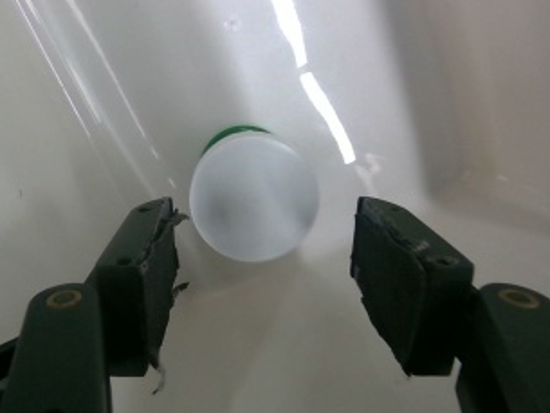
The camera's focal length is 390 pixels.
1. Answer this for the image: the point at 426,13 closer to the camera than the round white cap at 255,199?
No
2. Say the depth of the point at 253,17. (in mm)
158 millimetres
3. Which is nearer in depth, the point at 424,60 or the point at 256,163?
The point at 256,163
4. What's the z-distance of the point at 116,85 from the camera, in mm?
157 millimetres
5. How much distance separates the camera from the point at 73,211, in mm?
169 millimetres
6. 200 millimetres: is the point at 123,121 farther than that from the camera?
No
